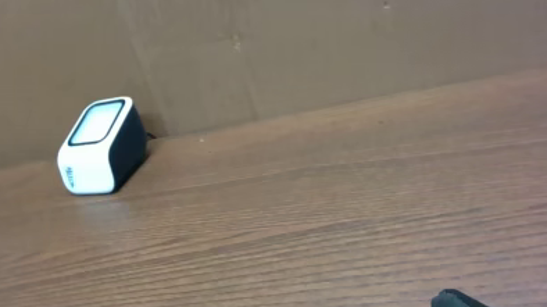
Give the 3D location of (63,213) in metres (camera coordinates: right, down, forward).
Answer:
(-0.273, 0.078, 0.555)

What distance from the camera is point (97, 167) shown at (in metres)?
0.551

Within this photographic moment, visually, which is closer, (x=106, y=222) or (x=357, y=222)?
(x=357, y=222)

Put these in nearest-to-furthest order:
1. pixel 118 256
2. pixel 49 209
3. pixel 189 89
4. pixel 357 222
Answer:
pixel 357 222 < pixel 118 256 < pixel 49 209 < pixel 189 89

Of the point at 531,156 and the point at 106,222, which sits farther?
the point at 106,222

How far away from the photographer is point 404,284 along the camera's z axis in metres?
0.333

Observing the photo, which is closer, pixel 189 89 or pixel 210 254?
pixel 210 254

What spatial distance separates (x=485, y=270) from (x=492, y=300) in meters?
0.027

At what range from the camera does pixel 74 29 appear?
2.080ft

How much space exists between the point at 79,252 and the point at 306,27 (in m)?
0.386

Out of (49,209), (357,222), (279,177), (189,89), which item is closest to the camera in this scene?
(357,222)

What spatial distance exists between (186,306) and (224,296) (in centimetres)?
3.2

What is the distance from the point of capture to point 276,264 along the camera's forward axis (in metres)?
0.380

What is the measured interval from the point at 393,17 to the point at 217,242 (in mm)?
349

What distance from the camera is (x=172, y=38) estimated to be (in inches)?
24.27

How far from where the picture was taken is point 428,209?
1.306 ft

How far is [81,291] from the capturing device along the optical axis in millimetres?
408

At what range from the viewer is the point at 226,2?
22.90 inches

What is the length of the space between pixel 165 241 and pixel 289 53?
30.2 centimetres

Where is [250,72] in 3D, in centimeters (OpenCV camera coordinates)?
(-3.4, -11.2, 62.7)

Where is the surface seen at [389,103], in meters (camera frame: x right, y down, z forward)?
(0.145, -0.064, 0.597)

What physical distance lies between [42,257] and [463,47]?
553mm

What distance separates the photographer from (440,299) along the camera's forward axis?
0.318ft
